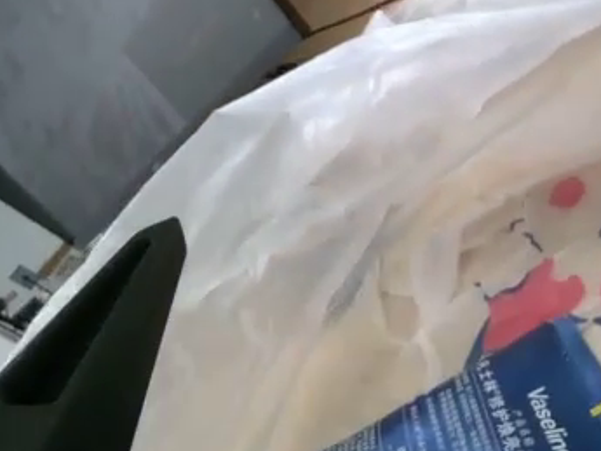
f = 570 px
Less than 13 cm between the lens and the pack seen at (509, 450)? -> no
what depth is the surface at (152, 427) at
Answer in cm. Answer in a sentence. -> Its depth is about 21.5 cm.
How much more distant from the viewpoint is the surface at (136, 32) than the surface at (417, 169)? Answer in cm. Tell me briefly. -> 27.3 cm, approximately.
